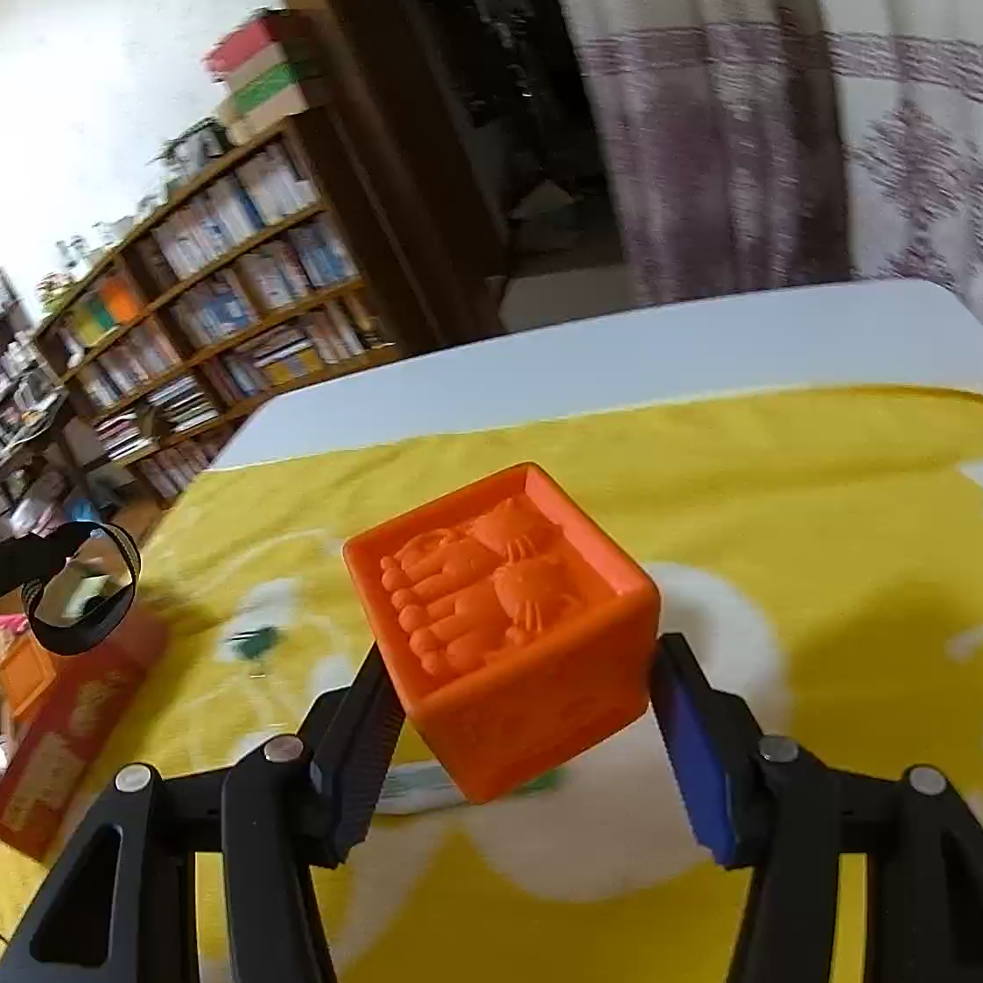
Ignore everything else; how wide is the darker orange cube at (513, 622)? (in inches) 2.1 in.
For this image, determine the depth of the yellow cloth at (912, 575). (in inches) 7.7 in.
